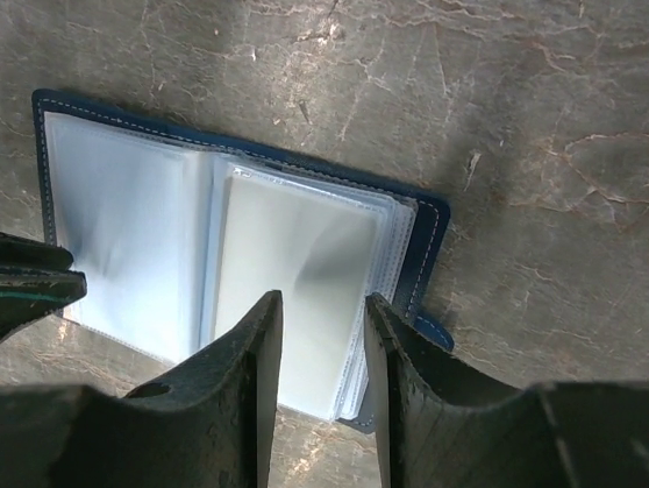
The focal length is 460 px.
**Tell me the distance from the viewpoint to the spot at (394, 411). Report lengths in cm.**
8.3 cm

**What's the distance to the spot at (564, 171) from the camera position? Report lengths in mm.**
135 mm

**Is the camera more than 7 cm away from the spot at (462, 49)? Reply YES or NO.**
YES

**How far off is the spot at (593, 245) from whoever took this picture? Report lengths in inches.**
5.5 in

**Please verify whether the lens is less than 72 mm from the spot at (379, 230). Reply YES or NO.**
NO

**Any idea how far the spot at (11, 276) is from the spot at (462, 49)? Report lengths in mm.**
162 mm

